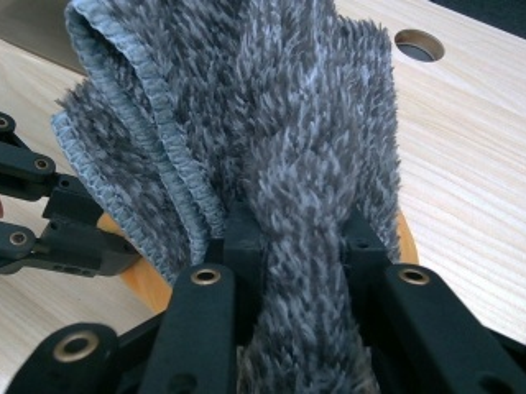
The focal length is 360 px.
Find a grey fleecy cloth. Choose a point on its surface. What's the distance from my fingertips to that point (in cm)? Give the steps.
Where the fingertips would meet: pixel (285, 217), depth ≈ 11.2 cm
Grey fleecy cloth: pixel (232, 104), depth ≈ 9.4 cm
Ahead = object depth − fingertip depth = 9.4 − 11.2 = -1.8 cm
Right of the fingertips ≈ -1.5 cm
Down from the fingertips ≈ -3.1 cm
Distance = √(ahead² + right² + down²) = √((-1.8)² + (-1.5)² + (-3.1)²) = 3.9 cm
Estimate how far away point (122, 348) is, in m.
0.063
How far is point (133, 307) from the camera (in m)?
0.198
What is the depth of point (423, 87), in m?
0.317
